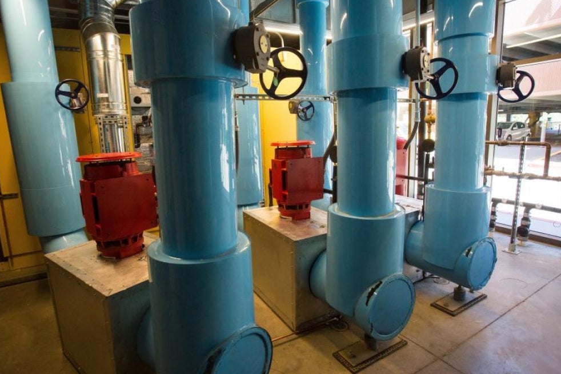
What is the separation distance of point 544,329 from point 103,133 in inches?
137

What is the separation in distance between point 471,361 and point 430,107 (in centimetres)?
208

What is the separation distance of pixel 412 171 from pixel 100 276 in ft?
14.8

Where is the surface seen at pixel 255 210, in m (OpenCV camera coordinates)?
(-0.21, 0.20, 2.60)

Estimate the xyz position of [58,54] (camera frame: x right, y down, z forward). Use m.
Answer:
(-2.24, -1.34, 3.00)

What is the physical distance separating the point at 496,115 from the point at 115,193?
4.09 meters

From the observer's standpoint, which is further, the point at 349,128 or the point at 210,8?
the point at 349,128

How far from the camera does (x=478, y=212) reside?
77.9 inches

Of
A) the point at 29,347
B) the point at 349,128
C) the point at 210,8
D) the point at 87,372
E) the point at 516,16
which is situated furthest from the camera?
the point at 516,16

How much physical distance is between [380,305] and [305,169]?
1.06 meters

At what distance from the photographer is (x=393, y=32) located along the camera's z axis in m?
1.30

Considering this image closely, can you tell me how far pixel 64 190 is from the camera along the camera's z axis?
249 centimetres

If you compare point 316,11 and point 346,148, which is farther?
point 316,11

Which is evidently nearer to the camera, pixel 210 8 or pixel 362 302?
pixel 210 8

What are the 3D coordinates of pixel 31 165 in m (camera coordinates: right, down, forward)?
(-1.96, -0.17, 2.36)

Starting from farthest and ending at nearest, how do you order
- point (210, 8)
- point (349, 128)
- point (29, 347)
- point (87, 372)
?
point (29, 347), point (87, 372), point (349, 128), point (210, 8)

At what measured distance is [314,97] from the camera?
2.22 meters

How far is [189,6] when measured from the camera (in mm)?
784

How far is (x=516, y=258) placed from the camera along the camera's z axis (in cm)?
310

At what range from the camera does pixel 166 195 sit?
0.90 metres

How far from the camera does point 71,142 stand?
2.52 metres

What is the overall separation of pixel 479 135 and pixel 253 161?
2.00 m

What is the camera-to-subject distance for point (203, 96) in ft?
2.78
